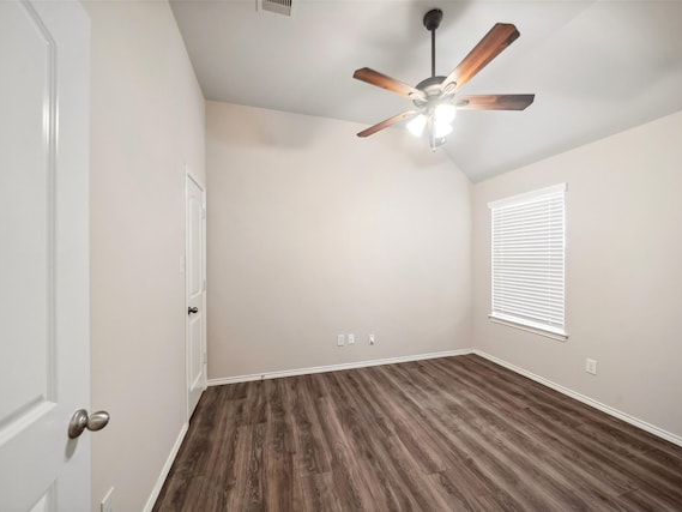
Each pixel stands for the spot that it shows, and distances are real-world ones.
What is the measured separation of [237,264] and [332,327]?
1.29 m

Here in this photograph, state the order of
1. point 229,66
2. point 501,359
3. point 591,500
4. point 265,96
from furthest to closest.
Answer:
point 501,359
point 265,96
point 229,66
point 591,500

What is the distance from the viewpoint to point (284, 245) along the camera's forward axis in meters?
2.98

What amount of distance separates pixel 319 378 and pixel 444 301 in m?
1.89

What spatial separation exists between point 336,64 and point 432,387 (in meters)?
3.14

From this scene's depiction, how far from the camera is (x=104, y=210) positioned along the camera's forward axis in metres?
1.01

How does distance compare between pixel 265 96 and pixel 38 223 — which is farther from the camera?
pixel 265 96

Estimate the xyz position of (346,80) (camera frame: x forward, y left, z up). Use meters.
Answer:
(2.44, -0.05, 1.61)

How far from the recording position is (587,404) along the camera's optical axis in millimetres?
2347

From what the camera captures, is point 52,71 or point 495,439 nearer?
point 52,71

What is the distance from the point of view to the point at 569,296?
2.54m

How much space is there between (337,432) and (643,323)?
98.5 inches

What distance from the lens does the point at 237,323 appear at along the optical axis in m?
2.84

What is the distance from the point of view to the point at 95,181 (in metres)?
0.95

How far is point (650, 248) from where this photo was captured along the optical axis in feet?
6.58

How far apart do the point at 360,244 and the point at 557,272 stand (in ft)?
6.71

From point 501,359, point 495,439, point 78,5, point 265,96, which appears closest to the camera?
point 78,5

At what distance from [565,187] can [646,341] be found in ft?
4.65

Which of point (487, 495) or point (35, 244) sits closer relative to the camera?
point (35, 244)

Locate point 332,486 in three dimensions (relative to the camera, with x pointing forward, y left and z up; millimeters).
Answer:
(1541, 50, -1337)

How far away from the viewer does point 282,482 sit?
157 centimetres

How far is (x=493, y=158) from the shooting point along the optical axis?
3.11m

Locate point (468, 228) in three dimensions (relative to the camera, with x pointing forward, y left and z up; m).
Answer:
(3.68, -1.76, 0.38)
